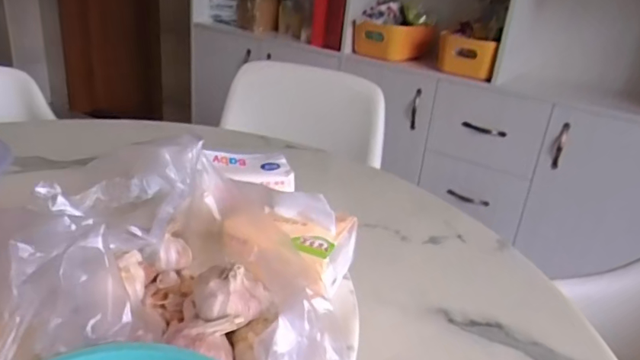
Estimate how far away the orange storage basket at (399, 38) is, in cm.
177.2
